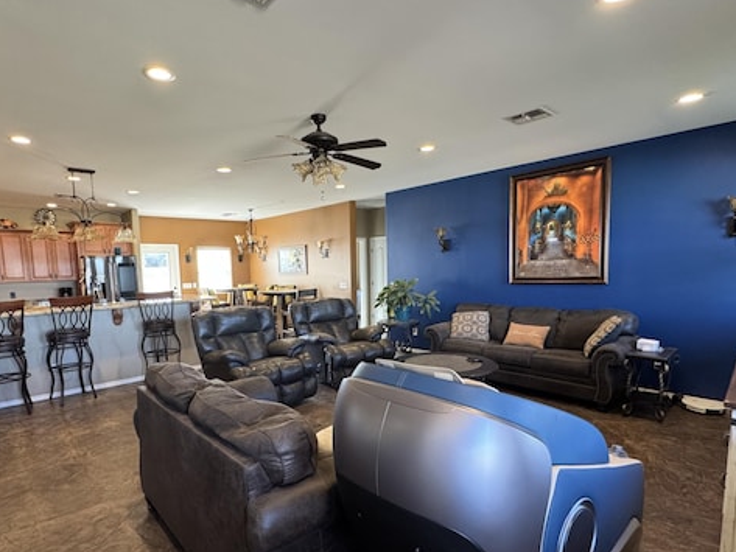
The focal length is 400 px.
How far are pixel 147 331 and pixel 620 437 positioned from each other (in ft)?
17.4

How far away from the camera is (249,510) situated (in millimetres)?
1291

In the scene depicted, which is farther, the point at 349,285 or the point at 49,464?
the point at 349,285

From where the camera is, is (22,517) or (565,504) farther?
(22,517)

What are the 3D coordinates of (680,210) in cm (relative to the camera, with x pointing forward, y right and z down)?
(441, 311, -62)

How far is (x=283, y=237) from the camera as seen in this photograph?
916 centimetres

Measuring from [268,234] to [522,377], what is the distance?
6.84 meters

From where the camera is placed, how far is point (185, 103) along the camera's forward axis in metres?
2.94

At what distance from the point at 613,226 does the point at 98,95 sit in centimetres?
505

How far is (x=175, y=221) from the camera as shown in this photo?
878 cm

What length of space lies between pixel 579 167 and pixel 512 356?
91.4 inches

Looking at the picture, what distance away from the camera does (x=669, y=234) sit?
4.47 meters

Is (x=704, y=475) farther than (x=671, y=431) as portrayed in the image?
No

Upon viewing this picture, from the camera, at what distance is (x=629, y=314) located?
4437 mm

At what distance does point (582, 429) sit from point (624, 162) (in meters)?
4.51

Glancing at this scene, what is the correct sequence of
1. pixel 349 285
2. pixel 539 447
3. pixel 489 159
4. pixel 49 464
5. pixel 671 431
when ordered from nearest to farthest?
pixel 539 447 < pixel 49 464 < pixel 671 431 < pixel 489 159 < pixel 349 285

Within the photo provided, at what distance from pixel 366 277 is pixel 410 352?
310 cm

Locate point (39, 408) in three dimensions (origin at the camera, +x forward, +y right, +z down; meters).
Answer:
(4.04, -3.68, 1.48)

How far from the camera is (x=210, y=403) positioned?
1.67 m

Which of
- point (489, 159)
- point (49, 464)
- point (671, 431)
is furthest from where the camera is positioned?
point (489, 159)

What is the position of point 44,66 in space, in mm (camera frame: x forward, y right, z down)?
(2302, -1915, -1230)

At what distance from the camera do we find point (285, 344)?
4260mm

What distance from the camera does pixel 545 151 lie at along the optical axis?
486 cm
